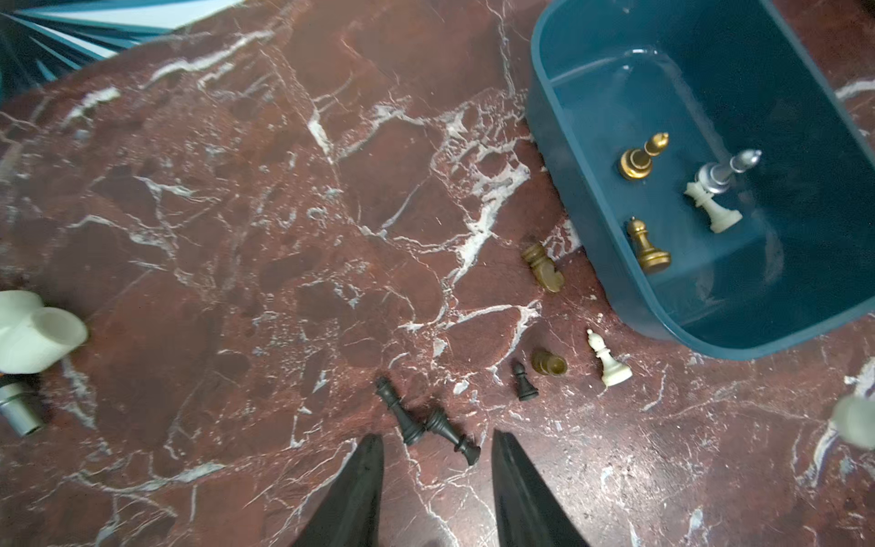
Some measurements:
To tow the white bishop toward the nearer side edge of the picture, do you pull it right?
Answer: yes
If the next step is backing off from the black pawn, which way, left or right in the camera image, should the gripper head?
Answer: left
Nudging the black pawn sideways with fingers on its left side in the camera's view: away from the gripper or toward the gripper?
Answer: away from the gripper
